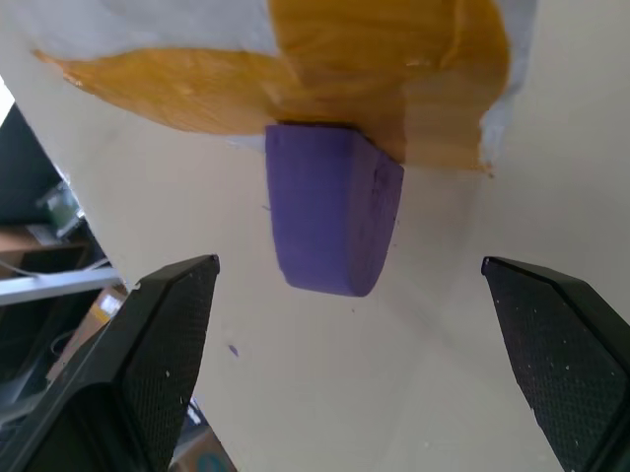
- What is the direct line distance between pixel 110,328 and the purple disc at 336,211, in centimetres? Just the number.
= 5.2
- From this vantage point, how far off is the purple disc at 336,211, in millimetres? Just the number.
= 92
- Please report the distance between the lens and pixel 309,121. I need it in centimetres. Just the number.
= 8.7
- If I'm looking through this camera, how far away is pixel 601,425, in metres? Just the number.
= 0.062
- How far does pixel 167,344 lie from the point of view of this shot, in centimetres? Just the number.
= 7.1
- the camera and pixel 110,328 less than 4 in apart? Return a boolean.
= true
